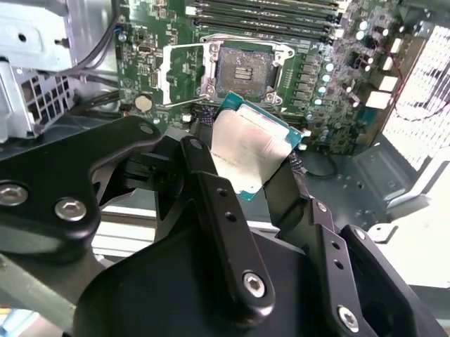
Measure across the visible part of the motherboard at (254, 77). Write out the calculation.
True span: about 30.5 cm
Edges: (119, 77), (398, 77)
Apparent span = 398 - 119 = 279 px
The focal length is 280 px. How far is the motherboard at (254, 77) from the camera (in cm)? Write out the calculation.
Depth = focal length * true span / apparent span = 280 * 30.5 / 279 = 30.6 cm
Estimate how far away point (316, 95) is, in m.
0.33
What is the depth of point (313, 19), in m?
0.28
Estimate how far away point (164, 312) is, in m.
0.06
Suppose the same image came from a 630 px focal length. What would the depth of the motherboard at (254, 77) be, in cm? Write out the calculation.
Depth = focal length * true span / apparent span = 630 * 30.5 / 279 = 68.9 cm
